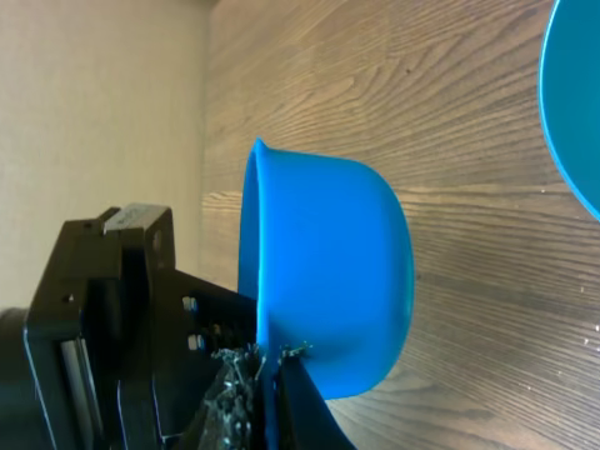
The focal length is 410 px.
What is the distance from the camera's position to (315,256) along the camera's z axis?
9.9 centimetres

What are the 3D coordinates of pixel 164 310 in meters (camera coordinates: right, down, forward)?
(-0.044, 0.028, 0.129)

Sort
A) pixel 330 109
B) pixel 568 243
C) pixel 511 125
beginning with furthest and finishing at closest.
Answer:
pixel 330 109, pixel 511 125, pixel 568 243

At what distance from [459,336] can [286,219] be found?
0.269 meters

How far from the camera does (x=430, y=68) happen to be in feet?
1.139

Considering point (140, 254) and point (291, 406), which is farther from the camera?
point (140, 254)

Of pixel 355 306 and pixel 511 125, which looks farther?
pixel 511 125

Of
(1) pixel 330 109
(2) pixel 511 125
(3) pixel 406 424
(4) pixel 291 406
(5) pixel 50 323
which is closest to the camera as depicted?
(4) pixel 291 406

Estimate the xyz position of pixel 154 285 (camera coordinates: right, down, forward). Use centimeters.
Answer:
(-5.0, 2.1, 13.7)

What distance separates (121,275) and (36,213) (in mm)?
675

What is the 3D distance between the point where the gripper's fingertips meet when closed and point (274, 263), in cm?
2.5

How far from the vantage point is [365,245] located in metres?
0.104

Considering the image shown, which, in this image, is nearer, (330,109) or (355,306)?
(355,306)

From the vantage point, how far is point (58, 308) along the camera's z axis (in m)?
0.091

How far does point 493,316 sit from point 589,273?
0.231ft

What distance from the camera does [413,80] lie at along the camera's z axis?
362 millimetres

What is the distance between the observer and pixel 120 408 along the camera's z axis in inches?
4.03

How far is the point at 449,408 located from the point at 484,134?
0.214 m

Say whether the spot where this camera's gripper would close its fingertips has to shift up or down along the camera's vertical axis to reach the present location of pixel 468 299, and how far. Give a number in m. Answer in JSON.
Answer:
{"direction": "down", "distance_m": 0.022}

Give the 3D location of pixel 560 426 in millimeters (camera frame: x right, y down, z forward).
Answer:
(162, 126, 261)

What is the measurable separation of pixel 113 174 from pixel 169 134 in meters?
0.129

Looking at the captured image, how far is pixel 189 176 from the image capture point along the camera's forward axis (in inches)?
31.12

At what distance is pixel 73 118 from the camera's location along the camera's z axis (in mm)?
672

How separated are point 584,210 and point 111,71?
0.722m

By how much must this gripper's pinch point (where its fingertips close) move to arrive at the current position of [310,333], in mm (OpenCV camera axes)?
(8, -9, 2)

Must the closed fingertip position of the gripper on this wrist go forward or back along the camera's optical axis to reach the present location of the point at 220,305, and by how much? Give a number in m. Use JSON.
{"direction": "forward", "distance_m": 0.058}

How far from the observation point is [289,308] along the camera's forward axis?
9.5 centimetres
